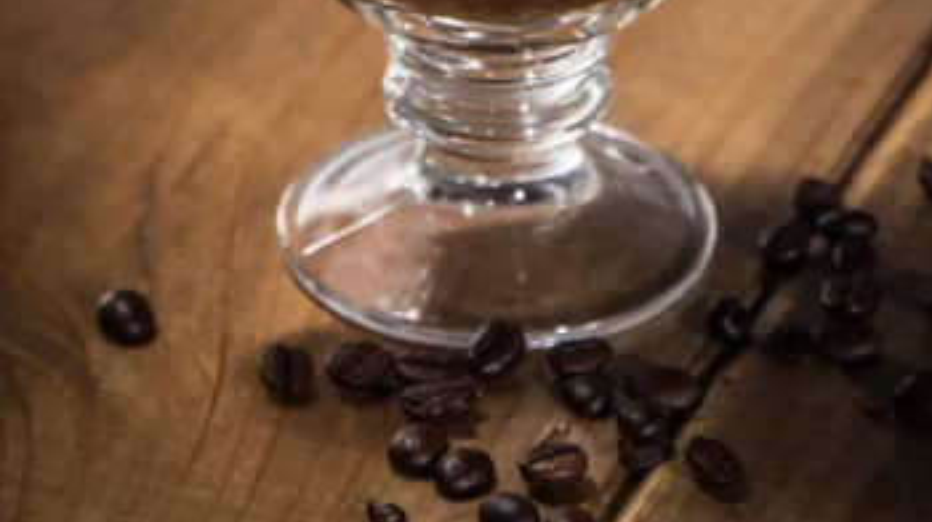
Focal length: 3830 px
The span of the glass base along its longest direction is 0.070 m.
